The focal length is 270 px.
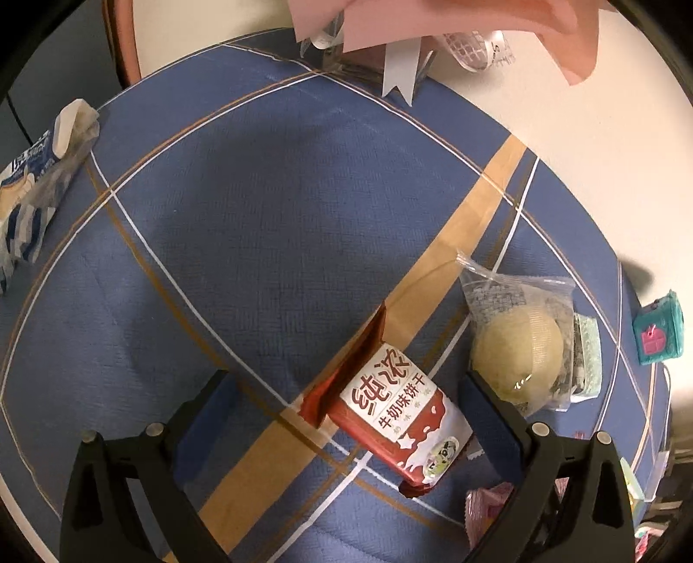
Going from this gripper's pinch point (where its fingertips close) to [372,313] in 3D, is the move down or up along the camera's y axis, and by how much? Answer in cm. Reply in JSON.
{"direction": "up", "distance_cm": 2.7}

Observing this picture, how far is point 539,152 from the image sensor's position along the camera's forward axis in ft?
0.759

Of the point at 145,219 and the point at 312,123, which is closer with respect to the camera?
the point at 145,219

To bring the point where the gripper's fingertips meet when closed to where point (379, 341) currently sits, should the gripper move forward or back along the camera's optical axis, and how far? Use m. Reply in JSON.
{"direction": "back", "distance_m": 0.028}

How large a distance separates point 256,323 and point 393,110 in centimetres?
21.4

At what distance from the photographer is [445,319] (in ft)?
0.452

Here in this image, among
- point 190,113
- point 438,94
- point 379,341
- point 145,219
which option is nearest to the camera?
point 379,341

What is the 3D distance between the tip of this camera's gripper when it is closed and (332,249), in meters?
0.061

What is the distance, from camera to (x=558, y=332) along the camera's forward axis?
106 millimetres

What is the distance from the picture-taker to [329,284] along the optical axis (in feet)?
0.432

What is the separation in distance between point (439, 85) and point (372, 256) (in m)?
0.286

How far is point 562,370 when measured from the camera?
0.113 m

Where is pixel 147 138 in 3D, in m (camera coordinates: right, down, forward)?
(-0.160, -0.129, 0.142)

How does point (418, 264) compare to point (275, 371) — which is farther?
point (418, 264)

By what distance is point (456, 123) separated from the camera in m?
0.210

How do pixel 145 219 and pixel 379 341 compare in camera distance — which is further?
pixel 145 219

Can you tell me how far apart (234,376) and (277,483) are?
5.4cm

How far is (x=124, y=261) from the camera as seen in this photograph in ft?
0.370

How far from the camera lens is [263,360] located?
0.114 m

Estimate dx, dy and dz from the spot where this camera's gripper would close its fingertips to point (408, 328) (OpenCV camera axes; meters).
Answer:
(0.032, -0.019, 0.002)

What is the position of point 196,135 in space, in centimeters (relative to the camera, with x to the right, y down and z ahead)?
(-11.1, -12.1, 14.8)

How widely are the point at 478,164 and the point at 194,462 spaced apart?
0.271 meters

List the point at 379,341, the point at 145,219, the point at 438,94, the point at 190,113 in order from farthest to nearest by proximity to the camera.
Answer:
1. the point at 438,94
2. the point at 190,113
3. the point at 145,219
4. the point at 379,341

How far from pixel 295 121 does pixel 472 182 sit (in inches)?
5.72

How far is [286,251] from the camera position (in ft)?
0.435

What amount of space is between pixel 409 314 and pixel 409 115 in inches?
7.34

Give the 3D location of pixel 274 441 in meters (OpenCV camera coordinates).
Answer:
(-0.031, 0.064, 0.104)
